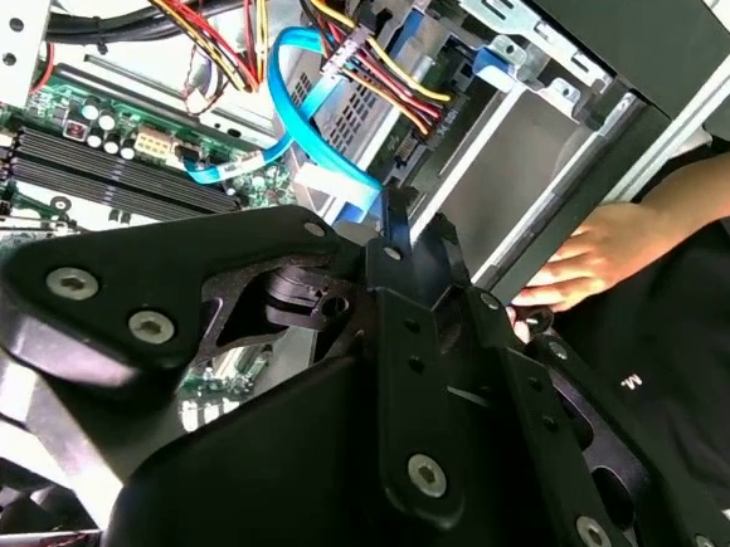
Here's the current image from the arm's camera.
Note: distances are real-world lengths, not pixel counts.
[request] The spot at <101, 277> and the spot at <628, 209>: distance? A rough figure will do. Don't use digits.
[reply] fifty-two centimetres
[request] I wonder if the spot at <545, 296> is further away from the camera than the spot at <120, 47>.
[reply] yes
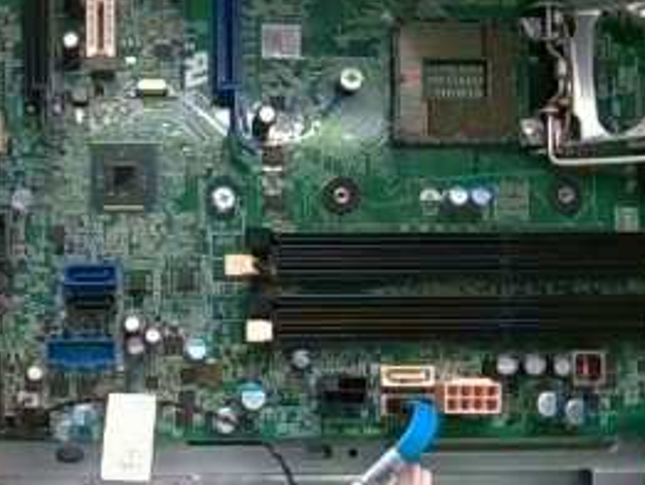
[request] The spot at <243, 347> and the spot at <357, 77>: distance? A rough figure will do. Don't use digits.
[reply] ten centimetres
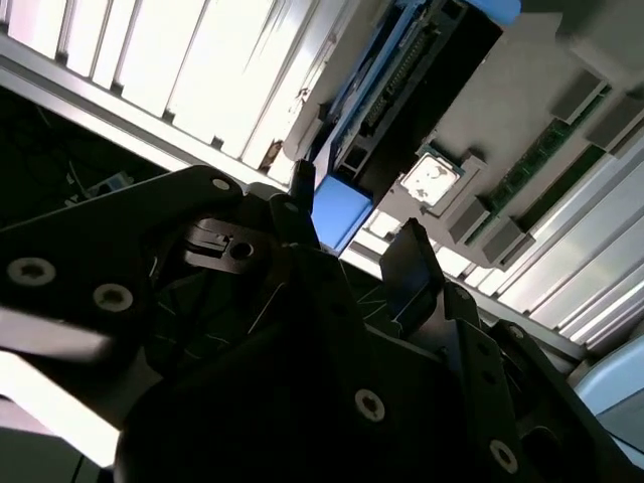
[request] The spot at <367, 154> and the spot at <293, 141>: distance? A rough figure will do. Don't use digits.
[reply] sixteen centimetres
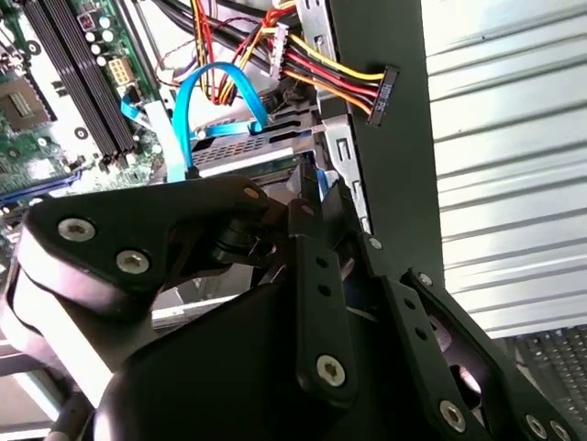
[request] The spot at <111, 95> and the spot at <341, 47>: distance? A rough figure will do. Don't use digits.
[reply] twenty-four centimetres
